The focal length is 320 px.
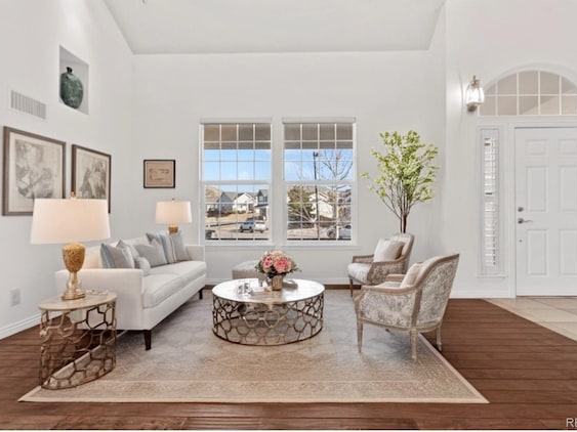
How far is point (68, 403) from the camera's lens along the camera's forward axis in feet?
6.43

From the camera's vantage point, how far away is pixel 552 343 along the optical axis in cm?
264

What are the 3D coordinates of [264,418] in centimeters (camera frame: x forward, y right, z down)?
(178, -13, 112)

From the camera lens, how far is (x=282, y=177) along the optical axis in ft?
16.7

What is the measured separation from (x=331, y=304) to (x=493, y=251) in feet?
7.31

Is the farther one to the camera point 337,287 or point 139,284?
point 337,287

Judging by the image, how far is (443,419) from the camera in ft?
5.63

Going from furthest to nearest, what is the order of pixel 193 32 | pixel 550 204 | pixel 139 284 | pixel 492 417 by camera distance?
pixel 193 32 > pixel 550 204 > pixel 139 284 > pixel 492 417

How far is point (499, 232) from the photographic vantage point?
13.2 ft

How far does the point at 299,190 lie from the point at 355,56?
225cm

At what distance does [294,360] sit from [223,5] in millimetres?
4483

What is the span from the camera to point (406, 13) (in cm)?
432

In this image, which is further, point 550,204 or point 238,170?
point 238,170

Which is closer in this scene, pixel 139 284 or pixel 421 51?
pixel 139 284

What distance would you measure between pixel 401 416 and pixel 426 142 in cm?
397

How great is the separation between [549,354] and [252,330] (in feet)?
8.02

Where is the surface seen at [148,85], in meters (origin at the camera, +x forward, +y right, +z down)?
(5.16, -2.20, -2.06)

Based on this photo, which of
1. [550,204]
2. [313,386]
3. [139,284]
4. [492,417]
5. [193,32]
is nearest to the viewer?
[492,417]

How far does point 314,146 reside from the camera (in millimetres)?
5126

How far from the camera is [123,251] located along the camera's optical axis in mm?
2971

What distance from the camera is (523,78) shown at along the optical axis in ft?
13.4

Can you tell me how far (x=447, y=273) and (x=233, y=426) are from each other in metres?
1.83

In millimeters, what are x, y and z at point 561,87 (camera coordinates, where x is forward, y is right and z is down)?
(4036, 3583, -1689)
